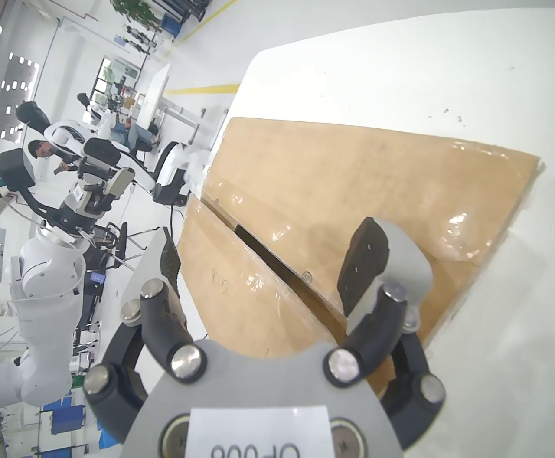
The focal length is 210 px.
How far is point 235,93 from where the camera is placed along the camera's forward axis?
2053 millimetres

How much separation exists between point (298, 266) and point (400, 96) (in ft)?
0.977

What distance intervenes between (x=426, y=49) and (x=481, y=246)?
338 mm

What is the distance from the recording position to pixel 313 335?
13.1cm

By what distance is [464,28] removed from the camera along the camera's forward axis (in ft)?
0.770

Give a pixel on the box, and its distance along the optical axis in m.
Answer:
(330,182), 0.149 m

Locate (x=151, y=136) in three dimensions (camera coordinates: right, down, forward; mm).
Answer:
(-2182, -1542, 3778)

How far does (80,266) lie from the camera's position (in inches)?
14.22

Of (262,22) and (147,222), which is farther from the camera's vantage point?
(147,222)

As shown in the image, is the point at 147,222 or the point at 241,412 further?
the point at 147,222

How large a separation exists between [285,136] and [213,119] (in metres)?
2.411

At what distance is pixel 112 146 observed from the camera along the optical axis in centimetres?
37.6

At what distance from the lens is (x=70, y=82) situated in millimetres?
4761

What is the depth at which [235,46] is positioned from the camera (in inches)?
92.57

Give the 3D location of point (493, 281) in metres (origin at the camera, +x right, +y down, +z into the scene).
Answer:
(0.211, 0.058, 0.178)

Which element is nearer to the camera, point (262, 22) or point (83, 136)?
point (83, 136)

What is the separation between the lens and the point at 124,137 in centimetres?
331.5

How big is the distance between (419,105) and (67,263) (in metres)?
0.584
